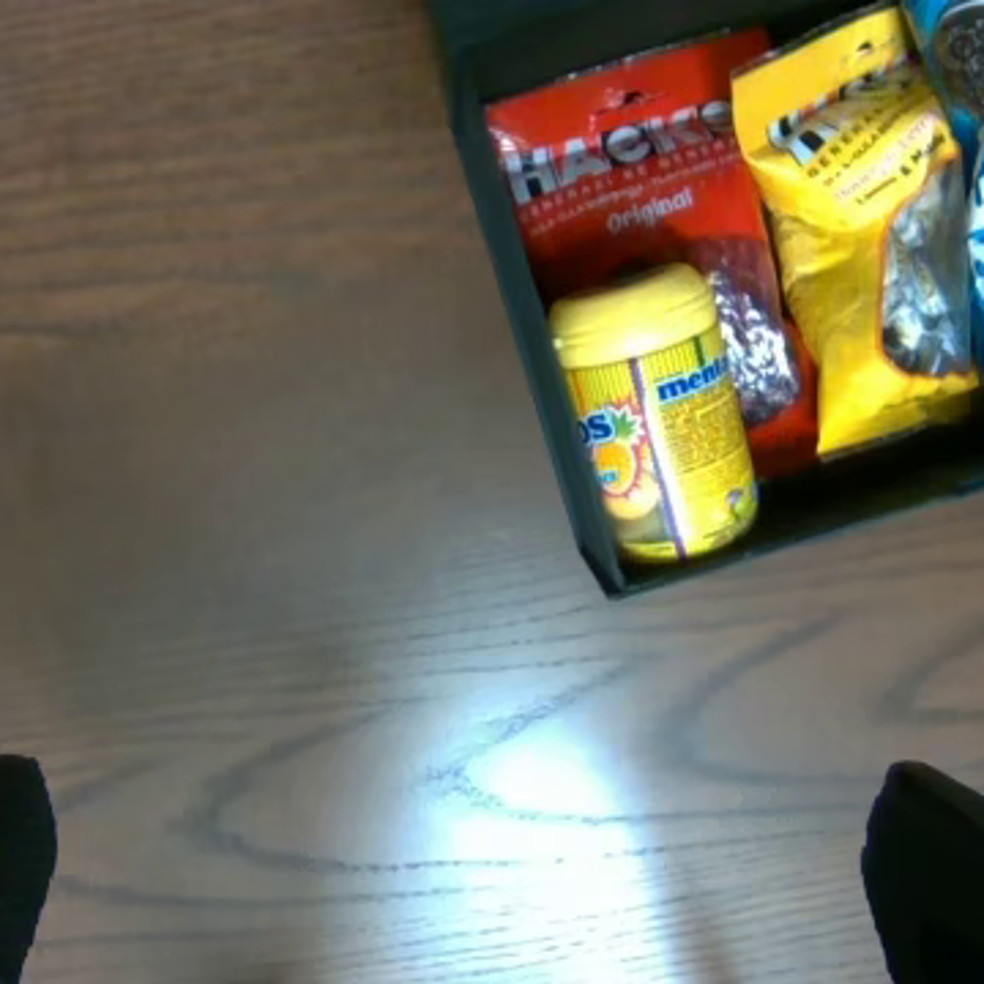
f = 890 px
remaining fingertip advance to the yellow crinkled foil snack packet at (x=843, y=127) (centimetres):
26
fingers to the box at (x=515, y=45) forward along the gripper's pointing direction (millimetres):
244
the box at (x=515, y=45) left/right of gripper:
right
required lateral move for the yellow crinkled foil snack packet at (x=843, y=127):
right
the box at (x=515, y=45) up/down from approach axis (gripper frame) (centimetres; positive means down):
-8
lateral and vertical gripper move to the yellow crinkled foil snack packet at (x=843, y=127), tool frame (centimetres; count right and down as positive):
[13, -5]
